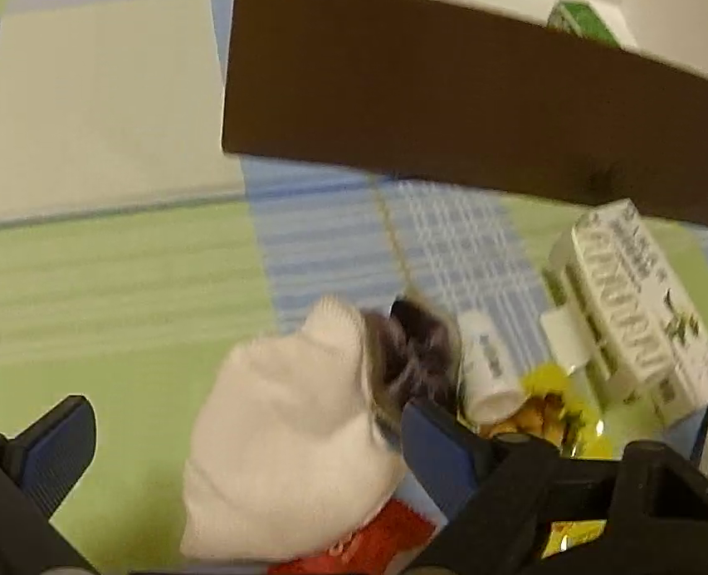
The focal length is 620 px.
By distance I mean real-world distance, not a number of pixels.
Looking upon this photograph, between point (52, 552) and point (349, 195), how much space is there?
28.2cm

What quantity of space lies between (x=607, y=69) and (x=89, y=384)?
0.920ft

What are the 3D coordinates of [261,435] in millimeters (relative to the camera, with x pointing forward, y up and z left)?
(206, -51, 31)

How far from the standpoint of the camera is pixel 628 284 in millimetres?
292

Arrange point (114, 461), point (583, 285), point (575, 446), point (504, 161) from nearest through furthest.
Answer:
point (114, 461) < point (575, 446) < point (583, 285) < point (504, 161)

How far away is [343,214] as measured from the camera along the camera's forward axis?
32.5cm

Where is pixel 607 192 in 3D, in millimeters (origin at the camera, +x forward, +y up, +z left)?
(356, 55, -157)

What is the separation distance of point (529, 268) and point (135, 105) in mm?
240

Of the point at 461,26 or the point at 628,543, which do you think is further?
the point at 461,26

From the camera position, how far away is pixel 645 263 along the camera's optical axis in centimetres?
32.4

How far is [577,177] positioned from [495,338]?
0.391 ft

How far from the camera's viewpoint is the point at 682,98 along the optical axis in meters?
0.282

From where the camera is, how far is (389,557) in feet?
0.735

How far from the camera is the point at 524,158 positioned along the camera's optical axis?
12.98 inches

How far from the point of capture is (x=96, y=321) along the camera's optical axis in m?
0.265

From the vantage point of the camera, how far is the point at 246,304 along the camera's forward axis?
0.944 ft

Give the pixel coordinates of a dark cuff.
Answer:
(414, 359)
